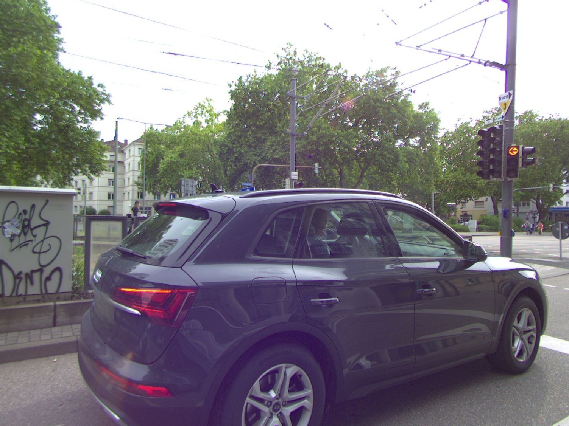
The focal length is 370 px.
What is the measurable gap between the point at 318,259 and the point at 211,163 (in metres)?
52.8

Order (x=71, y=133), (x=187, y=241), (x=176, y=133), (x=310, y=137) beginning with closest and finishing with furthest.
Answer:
(x=187, y=241)
(x=71, y=133)
(x=310, y=137)
(x=176, y=133)

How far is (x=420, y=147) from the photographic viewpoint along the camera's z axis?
4349 centimetres

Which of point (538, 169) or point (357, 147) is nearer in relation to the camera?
point (357, 147)

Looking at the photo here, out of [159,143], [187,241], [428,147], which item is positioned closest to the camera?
[187,241]

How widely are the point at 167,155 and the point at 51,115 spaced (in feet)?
76.7

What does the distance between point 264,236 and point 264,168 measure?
49212 millimetres

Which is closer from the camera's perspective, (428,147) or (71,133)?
(71,133)

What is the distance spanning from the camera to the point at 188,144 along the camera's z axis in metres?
54.2

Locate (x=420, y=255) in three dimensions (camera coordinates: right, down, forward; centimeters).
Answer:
(108, 33, 306)

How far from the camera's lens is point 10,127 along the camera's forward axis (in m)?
24.3

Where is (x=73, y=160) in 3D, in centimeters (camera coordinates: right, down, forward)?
(-2020, -480, 3424)

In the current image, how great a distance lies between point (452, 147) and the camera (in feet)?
250

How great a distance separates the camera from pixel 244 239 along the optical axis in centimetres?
220

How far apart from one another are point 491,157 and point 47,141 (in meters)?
33.7

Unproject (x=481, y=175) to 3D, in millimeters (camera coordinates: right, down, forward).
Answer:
(5379, -984, 10643)

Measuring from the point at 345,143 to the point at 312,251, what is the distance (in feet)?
109

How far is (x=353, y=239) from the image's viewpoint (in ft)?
10.3

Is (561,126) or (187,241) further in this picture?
(561,126)

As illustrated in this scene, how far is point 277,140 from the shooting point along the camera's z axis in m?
44.9

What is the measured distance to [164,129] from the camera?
67.1m

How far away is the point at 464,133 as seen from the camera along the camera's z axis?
72639 millimetres

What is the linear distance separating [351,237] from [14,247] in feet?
11.6
